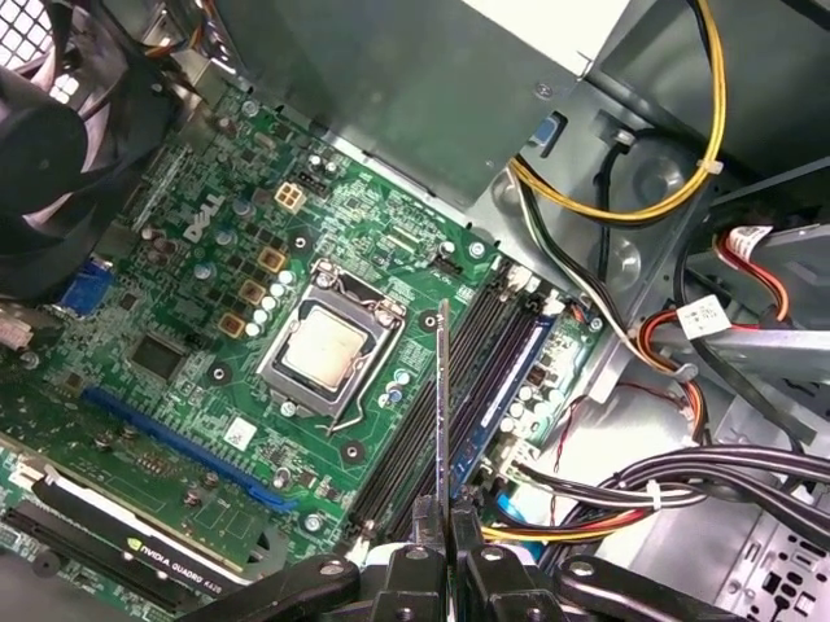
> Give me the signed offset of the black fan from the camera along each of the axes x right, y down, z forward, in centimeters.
[-10.8, -4.9, 16.0]
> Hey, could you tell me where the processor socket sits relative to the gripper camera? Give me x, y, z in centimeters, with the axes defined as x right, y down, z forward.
[-3.3, 0.4, 24.9]
